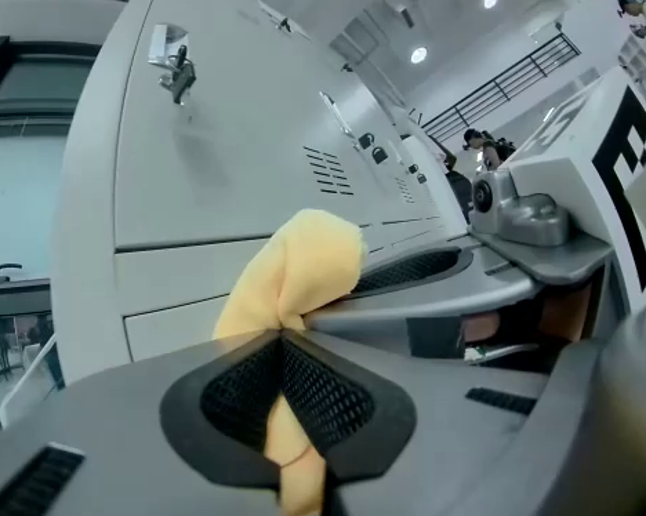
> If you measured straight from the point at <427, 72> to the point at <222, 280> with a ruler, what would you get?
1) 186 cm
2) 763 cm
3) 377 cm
2
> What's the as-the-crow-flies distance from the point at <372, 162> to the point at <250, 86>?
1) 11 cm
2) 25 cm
2
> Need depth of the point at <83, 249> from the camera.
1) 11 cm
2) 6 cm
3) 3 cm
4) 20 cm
2
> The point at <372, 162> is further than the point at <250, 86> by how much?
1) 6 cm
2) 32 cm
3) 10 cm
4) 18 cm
4
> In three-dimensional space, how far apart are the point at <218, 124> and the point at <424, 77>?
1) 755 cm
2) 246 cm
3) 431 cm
1
